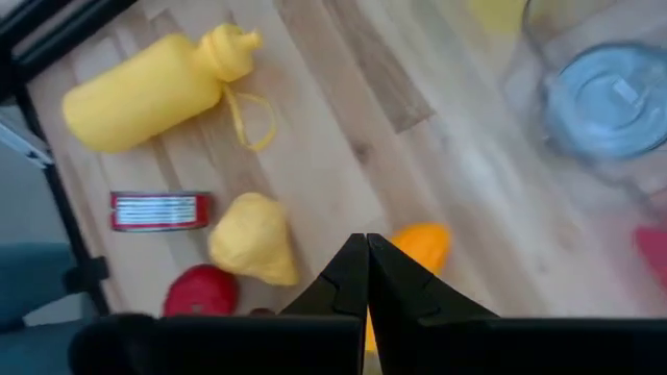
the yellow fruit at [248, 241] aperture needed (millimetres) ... 64
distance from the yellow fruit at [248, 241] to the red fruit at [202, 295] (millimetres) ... 70
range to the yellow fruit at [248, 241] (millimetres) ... 269
